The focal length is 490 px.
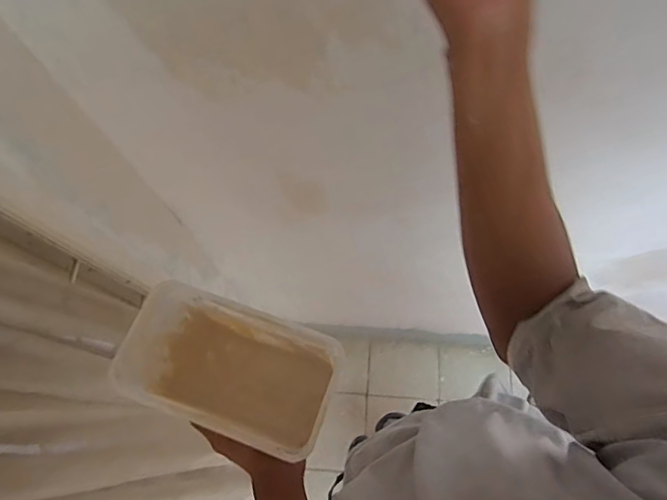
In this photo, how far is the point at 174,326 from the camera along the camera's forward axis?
1.767 ft

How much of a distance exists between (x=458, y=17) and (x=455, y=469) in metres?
0.333

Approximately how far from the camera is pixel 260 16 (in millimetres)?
474

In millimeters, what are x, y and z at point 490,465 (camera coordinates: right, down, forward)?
(119, 163, 374)

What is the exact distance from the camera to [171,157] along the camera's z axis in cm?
83.1

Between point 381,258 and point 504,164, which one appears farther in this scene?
point 381,258

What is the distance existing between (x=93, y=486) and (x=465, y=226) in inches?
22.41

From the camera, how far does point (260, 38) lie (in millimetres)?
503

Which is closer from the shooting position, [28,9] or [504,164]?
[504,164]

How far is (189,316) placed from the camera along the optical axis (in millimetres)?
558

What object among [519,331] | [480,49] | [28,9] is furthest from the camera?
[28,9]

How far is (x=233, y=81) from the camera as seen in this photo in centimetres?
57.8

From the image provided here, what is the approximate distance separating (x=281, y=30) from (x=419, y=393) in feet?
6.250

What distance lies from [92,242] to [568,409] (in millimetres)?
658

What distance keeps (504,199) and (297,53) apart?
0.306 metres

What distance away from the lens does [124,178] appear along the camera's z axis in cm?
78.4

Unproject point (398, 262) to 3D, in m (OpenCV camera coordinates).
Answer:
(0.196, 0.036, 1.461)

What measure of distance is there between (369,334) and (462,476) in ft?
5.667

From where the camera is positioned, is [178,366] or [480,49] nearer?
[480,49]

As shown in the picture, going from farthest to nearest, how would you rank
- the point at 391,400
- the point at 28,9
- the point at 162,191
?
the point at 391,400
the point at 162,191
the point at 28,9

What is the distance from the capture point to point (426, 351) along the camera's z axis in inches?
82.99

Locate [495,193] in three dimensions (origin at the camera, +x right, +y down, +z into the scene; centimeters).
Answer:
(10.9, -3.8, 32.6)

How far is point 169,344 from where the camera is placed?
539 millimetres
